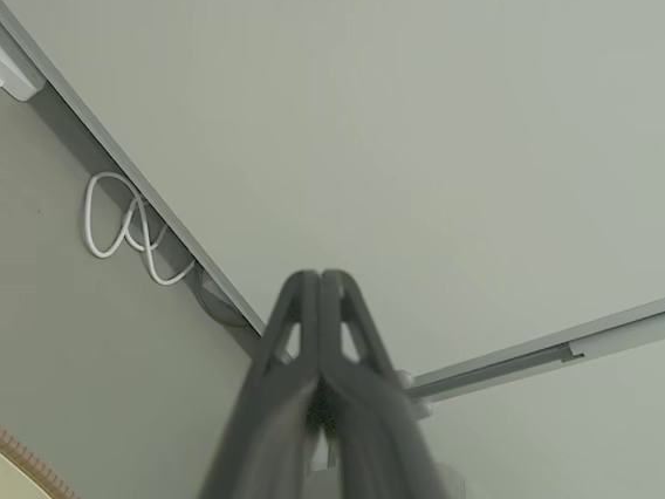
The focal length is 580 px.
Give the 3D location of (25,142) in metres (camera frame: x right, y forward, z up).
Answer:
(-0.395, 0.732, 0.138)

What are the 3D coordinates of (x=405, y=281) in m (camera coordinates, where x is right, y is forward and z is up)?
(0.111, 0.854, -0.049)

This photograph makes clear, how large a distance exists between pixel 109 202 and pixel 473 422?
0.713m

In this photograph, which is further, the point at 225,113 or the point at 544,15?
the point at 225,113

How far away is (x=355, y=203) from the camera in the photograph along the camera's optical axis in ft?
2.581

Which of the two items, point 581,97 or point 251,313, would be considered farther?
point 251,313

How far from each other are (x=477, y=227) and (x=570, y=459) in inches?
21.07

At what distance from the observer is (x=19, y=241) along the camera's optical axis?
0.668 m

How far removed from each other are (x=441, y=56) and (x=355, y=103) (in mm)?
116

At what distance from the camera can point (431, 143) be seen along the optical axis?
2.385ft

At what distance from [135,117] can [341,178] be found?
281 millimetres

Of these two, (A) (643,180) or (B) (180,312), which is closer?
(A) (643,180)

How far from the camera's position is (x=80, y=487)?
0.613m

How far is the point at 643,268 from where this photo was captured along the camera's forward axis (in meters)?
0.799

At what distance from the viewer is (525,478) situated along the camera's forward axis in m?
1.082

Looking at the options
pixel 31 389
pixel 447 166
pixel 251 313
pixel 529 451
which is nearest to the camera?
pixel 31 389

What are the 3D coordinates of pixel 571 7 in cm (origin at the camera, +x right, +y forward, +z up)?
(26.3, 61.8, 26.5)

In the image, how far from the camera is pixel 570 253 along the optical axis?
2.619ft

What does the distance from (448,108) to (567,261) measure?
0.290 meters

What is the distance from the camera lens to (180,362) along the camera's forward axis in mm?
834

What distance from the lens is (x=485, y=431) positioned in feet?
3.367

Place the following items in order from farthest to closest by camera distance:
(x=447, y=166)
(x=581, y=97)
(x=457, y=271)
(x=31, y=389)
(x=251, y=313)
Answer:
(x=251, y=313)
(x=457, y=271)
(x=447, y=166)
(x=581, y=97)
(x=31, y=389)

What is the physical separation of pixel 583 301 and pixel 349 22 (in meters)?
0.524
